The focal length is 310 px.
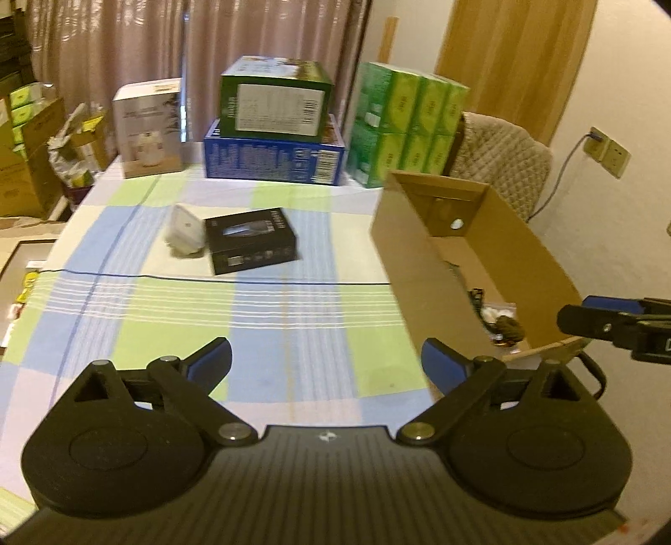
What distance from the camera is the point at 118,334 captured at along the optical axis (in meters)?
0.320

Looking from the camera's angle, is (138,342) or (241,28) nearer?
(138,342)

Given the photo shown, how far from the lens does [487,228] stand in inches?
20.46

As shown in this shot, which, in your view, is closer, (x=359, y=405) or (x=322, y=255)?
(x=359, y=405)

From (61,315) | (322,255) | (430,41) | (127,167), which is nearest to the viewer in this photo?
(61,315)

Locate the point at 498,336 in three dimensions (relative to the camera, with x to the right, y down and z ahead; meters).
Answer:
(0.209, 0.086, 0.333)

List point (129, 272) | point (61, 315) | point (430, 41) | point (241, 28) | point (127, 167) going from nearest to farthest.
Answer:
point (61, 315) → point (129, 272) → point (127, 167) → point (430, 41) → point (241, 28)

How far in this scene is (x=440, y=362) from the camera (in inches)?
4.39

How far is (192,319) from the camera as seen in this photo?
364 mm

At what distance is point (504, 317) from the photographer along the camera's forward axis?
0.349 metres

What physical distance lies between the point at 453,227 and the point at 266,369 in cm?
43.8

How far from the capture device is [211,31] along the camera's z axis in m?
1.087

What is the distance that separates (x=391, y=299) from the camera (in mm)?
448

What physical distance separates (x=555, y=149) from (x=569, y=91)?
21.6cm

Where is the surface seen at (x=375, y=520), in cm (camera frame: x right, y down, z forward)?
(0.8, 4.0, 3.7)

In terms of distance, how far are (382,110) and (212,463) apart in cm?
60.8

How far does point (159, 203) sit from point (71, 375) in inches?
13.66

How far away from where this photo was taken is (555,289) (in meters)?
0.366

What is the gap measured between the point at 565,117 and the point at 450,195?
70.0 centimetres

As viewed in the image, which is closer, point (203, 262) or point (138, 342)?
point (138, 342)

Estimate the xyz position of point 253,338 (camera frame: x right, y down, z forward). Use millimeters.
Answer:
(-88, 88, 364)

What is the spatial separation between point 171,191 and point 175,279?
0.761ft

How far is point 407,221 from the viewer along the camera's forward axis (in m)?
0.399
